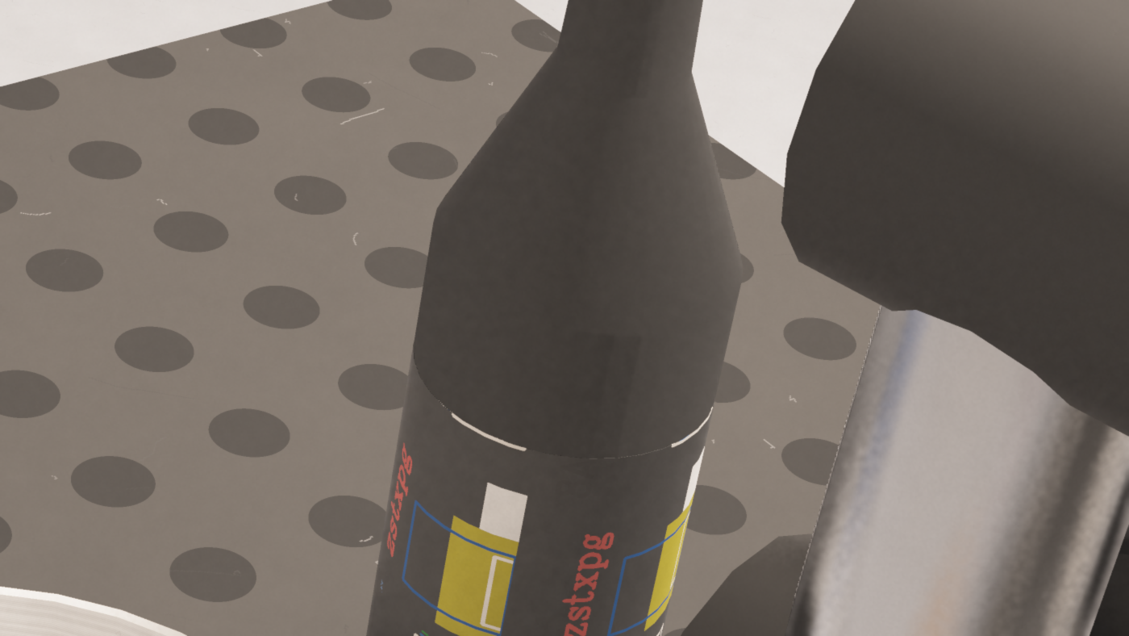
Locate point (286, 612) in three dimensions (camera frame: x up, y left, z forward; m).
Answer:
(-0.086, 0.081, 0.938)

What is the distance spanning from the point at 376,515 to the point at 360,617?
50 mm

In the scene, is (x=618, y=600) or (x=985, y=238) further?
(x=618, y=600)

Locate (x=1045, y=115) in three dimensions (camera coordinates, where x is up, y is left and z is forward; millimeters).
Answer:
(33, -79, 526)

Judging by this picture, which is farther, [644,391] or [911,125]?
[644,391]

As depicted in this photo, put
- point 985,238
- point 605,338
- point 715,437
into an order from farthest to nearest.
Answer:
1. point 715,437
2. point 605,338
3. point 985,238

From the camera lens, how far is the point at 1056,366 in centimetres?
53.6

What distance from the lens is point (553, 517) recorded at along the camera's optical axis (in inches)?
30.57

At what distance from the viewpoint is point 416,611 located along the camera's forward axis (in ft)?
2.651

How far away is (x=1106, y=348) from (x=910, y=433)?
49 millimetres

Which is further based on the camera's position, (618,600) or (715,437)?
(715,437)

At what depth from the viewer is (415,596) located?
80.6cm

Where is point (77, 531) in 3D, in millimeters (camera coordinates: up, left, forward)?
(-63, 144, 954)

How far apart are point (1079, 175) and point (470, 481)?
0.284 metres

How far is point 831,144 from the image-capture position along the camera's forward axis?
1.787 ft

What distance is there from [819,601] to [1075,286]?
0.095m

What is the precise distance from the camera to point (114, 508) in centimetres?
96.6

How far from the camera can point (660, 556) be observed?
802mm

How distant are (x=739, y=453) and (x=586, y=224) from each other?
1.017 ft

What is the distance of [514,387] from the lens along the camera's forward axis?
2.490 ft

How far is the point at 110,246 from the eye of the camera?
3.553ft

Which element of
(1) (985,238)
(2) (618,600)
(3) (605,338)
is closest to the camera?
(1) (985,238)

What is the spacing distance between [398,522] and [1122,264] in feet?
1.059
